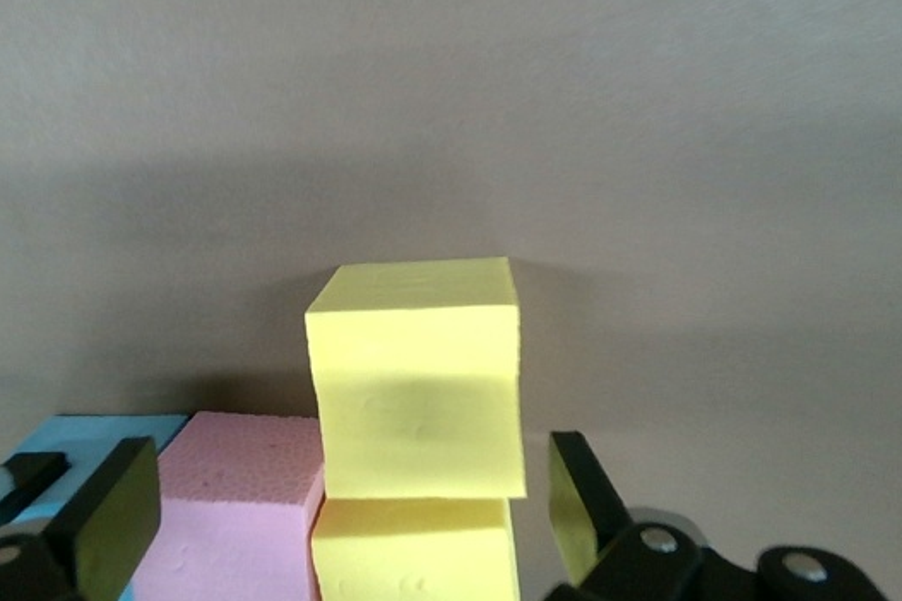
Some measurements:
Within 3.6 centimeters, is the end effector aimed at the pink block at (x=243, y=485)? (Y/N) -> N
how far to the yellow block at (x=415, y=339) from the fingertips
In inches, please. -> 1.4 inches
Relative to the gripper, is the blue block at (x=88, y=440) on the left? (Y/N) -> Y
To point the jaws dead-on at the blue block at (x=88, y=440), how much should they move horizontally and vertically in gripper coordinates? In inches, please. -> 4.1 inches left, 1.5 inches down
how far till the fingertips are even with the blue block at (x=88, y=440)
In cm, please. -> 8.0 centimeters
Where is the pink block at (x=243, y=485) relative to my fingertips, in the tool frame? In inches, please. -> 1.5 inches left, 1.4 inches down, 1.8 inches forward
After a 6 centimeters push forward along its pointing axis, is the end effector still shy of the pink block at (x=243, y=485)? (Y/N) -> N
